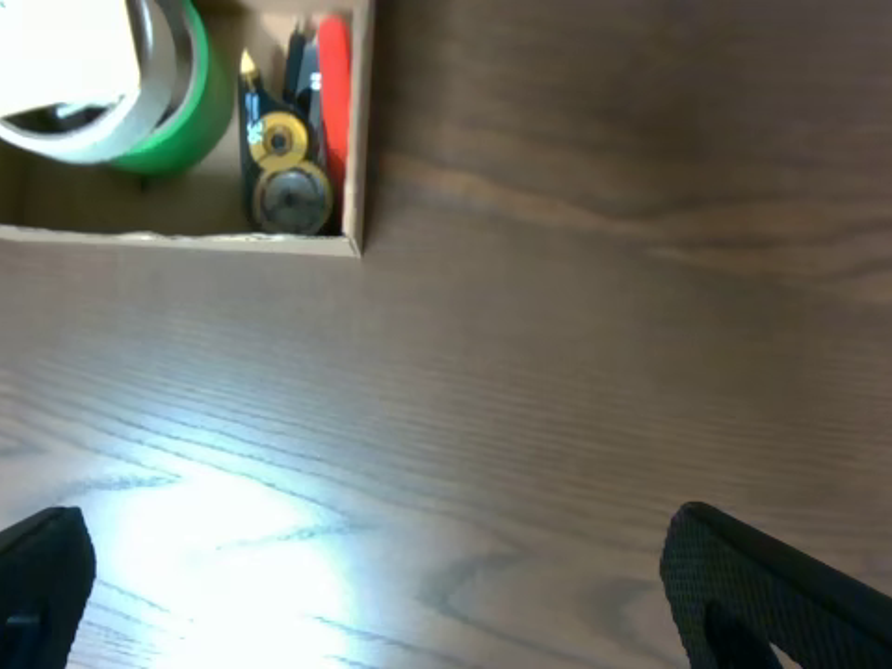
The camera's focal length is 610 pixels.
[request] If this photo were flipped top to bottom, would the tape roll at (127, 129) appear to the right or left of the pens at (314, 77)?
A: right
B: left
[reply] B
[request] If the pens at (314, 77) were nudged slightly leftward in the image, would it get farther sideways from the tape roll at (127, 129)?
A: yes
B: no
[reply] B
